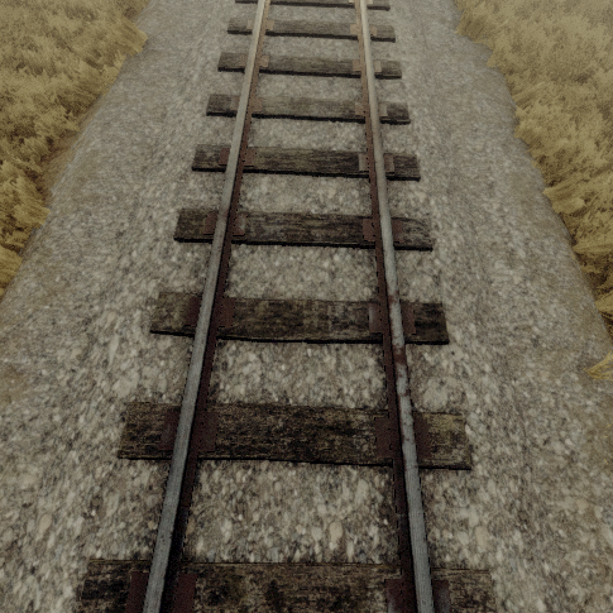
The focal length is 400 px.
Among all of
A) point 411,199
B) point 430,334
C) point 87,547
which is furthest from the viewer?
point 411,199

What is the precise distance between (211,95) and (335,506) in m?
4.82

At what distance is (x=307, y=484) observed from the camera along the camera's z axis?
284cm

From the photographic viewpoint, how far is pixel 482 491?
2852mm

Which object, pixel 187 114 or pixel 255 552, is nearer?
pixel 255 552

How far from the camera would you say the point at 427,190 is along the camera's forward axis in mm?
4382

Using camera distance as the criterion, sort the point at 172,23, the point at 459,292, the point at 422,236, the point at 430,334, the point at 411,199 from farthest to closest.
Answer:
the point at 172,23 > the point at 411,199 > the point at 422,236 > the point at 459,292 > the point at 430,334

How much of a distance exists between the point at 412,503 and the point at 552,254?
307 centimetres

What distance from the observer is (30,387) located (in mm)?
3283

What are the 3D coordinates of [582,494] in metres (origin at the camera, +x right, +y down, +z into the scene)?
(2.03, 1.38, 3.00)

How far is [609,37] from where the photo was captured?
21.6 feet

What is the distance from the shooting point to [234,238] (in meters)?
3.88

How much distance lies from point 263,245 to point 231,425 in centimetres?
174

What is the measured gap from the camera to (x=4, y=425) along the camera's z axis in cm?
313

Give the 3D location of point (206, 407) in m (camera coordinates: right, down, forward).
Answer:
(-0.75, 0.75, 3.04)

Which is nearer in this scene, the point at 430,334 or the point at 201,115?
the point at 430,334

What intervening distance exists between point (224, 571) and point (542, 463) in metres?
2.43

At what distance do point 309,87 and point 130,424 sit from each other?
460cm

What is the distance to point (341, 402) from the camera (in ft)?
10.3

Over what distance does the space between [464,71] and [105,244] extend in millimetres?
5511

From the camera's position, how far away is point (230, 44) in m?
5.78

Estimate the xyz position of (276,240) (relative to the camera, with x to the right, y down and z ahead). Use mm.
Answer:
(-292, -635, 3878)

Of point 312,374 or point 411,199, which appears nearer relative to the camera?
point 312,374
